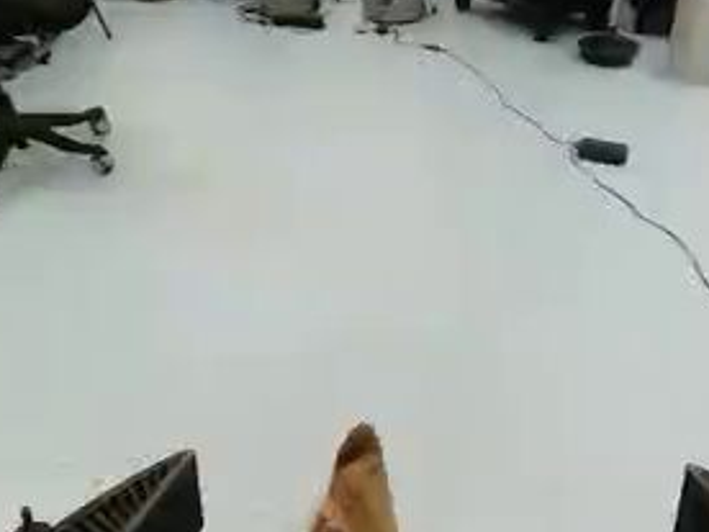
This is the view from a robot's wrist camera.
In this image, the depth of the spot at pixel x=165, y=19 is roughly 4.2 meters.
Judging by eye, the spot at pixel x=83, y=150 is 2.4 meters from the camera.
Along the camera's viewing axis, the spot at pixel x=481, y=60 is 3.3 meters out.
The distance from the spot at pixel x=604, y=319 to the spot at pixel x=263, y=366 is 0.9 meters.
Ranking the spot at pixel x=604, y=319 and the spot at pixel x=98, y=188 by depth, the farther comes out as the spot at pixel x=98, y=188.
From the spot at pixel x=26, y=206 to the spot at pixel x=165, y=19 it is 2.4 meters.
The spot at pixel x=26, y=206 is at a depth of 2.2 meters.
The depth of the spot at pixel x=263, y=366 is 1.5 meters.
